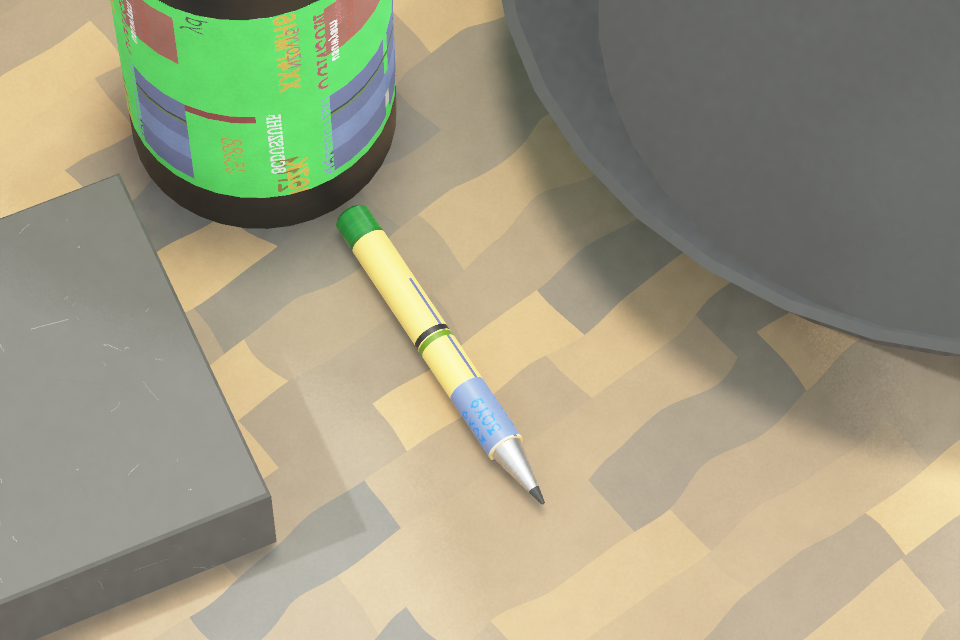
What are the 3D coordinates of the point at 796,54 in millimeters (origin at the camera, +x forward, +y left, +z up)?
(895, -80, 67)

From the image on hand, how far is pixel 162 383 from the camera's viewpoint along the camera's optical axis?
0.82 m

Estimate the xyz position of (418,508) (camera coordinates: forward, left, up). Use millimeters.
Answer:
(839, 14, -44)

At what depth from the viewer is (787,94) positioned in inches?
35.01

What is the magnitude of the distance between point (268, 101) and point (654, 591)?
0.14 metres

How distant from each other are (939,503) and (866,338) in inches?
1.77

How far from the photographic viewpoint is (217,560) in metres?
0.83

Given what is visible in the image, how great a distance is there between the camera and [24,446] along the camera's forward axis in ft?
2.68

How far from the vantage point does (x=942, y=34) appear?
2.946 feet

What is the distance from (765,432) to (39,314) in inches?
6.85

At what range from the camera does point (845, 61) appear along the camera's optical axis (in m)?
0.89

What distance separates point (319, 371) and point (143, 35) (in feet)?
0.31

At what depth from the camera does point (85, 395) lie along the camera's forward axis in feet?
2.70

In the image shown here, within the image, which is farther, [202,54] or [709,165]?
[709,165]

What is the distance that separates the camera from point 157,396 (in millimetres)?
823

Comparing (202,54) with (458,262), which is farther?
(458,262)

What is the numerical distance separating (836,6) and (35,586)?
10.11 inches

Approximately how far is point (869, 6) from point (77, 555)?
251mm

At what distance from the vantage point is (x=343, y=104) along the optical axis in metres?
0.84

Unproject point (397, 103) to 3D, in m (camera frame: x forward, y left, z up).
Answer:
(0.893, 0.021, 0.054)
